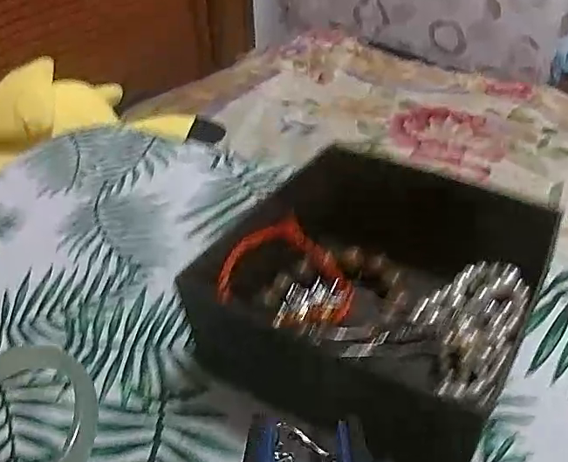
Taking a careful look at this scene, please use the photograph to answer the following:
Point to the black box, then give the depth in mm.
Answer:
[272, 358], 198 mm

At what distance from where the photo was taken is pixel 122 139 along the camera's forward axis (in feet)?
1.478

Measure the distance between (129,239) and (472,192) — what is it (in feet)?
0.673

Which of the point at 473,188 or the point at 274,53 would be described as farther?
the point at 274,53

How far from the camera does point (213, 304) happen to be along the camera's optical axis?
19.9cm

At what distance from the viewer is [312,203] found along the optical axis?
11.14 inches

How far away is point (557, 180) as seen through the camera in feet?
3.011

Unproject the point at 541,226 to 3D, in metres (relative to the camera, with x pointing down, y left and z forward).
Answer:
(-0.005, -0.123, 0.237)

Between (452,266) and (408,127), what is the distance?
2.870 feet

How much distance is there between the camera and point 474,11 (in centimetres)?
185.3

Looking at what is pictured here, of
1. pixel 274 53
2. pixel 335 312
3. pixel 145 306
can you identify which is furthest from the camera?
pixel 274 53

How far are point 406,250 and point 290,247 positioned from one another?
0.065m

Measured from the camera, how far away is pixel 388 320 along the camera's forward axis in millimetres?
244

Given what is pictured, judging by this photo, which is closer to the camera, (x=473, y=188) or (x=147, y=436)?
(x=147, y=436)

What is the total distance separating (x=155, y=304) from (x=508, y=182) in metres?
0.797

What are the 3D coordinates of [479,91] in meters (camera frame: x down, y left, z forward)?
(-0.359, -0.481, 1.254)

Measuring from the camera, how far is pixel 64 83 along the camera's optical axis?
73.4cm

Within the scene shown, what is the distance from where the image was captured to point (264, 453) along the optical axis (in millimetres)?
101

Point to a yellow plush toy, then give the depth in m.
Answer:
(3, 131), 0.663 m
